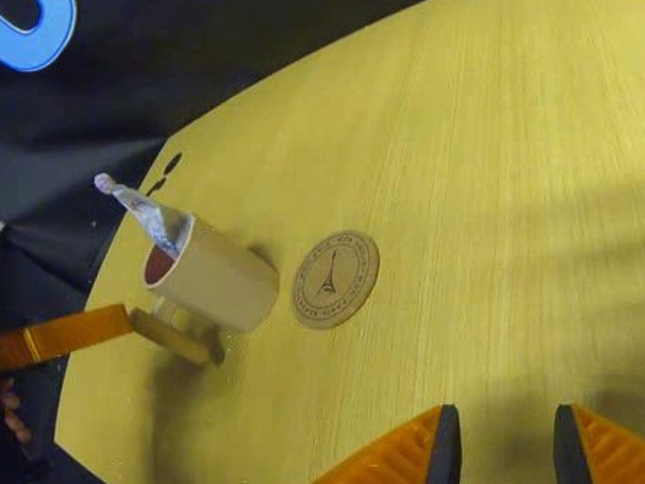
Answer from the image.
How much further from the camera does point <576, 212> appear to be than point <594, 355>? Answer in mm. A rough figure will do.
around 51 millimetres
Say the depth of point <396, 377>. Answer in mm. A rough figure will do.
around 289 millimetres
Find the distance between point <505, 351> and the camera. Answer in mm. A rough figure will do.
around 243 millimetres
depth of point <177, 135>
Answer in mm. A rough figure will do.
around 986 millimetres
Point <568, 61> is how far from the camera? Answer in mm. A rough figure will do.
around 324 millimetres
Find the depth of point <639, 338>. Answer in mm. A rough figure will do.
around 188 millimetres
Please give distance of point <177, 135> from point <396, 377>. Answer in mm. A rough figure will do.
around 868 millimetres
